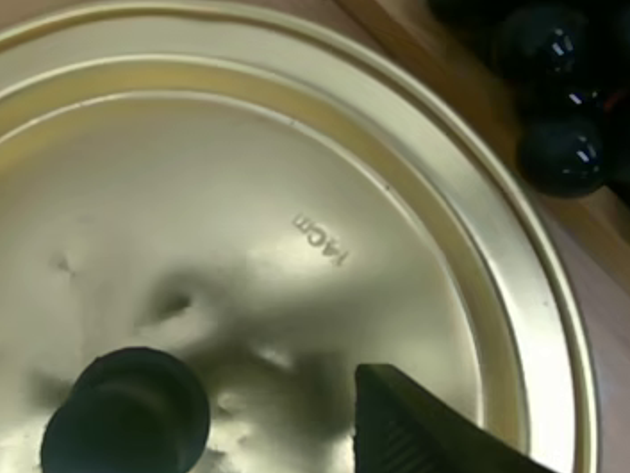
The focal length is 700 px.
how far is it the lid at 218,220 to the knob at 124,436
Measure in inches. The 3D distance between the lid at 218,220 and the knob at 124,436 comes to 1.9 in.
Given 7.2 in, is the knob at 124,436 nearer the camera than that? Return a boolean. true
distance camera the lid at 218,220
Measure in inches. Measured from the camera, the lid at 218,220 is 5.6 in away.
From where this photo was taken, how far away is the surface at 293,225 in inches? The camera is separated from the surface at 293,225 by 5.6 in.
How far away from the viewer does the surface at 348,373 sit in inches? The camera's distance to the surface at 348,373 comes out to 5.6 in.
Compared with the surface at 347,200, is the surface at 620,243 closer to the camera? Return a boolean. false
What's the distance between the surface at 272,163 and the surface at 293,225 in inches? As the crow flies, the surface at 272,163 to the surface at 293,225 is 0.5 in.
Compute the norm of the vector from the surface at 570,63 to the surface at 620,243. Measure in inches. The surface at 570,63 and the surface at 620,243 are 2.3 in apart.
